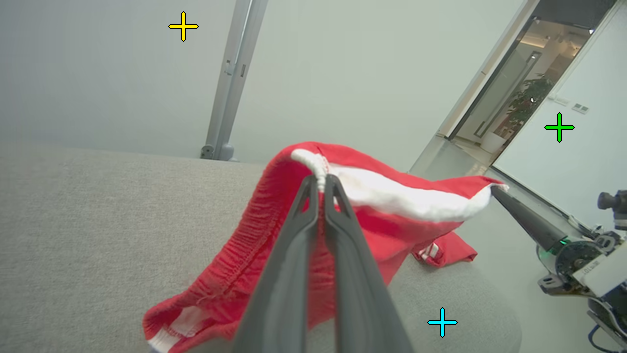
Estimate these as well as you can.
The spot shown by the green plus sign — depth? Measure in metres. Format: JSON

{"value_m": 3.09}

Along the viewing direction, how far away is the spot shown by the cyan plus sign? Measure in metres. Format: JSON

{"value_m": 0.37}

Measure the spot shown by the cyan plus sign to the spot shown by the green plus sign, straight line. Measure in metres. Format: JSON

{"value_m": 4.26}

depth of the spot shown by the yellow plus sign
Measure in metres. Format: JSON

{"value_m": 0.55}

